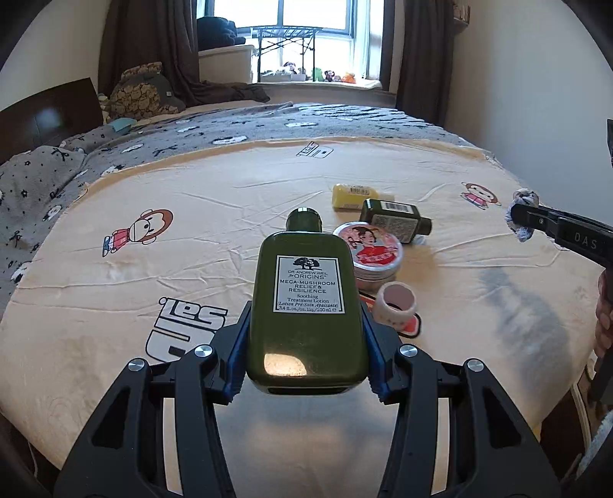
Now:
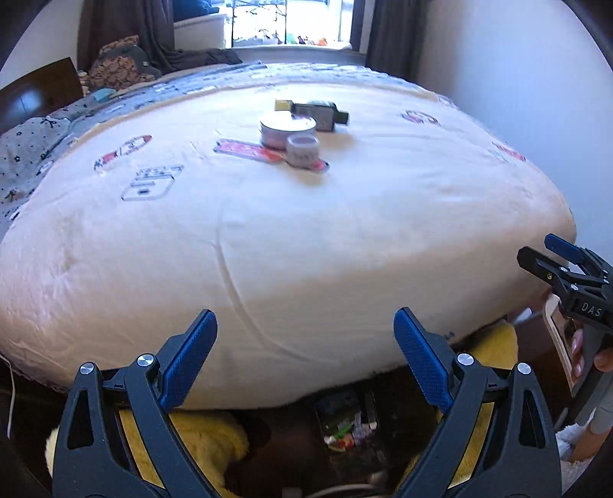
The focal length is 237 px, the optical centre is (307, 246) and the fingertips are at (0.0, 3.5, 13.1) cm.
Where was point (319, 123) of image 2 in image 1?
[399, 238]
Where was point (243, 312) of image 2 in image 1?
out of view
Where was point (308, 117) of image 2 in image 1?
[391, 237]
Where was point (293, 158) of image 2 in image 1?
[385, 321]
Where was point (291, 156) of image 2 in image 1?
[381, 317]
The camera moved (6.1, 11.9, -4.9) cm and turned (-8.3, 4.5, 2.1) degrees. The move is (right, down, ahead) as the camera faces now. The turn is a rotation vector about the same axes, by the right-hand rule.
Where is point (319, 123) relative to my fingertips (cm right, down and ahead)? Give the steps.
Same point in image 1: (399, 238)
Lens distortion: too large to triangulate
Depth ≈ 29.4 cm
Right of the camera ≈ 1.7 cm
Down from the camera ≈ -16.9 cm
Offset = (right, down, depth) - fingertips = (1.7, -16.9, 29.4) - (0.0, 3.5, 13.1) = (1.7, -20.4, 16.3) cm
If I closed now, would that point be between the fingertips? no
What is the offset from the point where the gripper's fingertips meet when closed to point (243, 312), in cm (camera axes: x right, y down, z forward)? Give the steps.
Same point in image 1: out of view, so can't triangulate
Depth ≈ 14.1 cm
Right of the camera ≈ -4.0 cm
Down from the camera ≈ 4.2 cm
Offset = (right, down, depth) - fingertips = (-4.0, 4.2, 14.1) - (0.0, 3.5, 13.1) = (-4.0, 0.7, 1.0) cm
If I closed now, would that point be between the fingertips? maybe
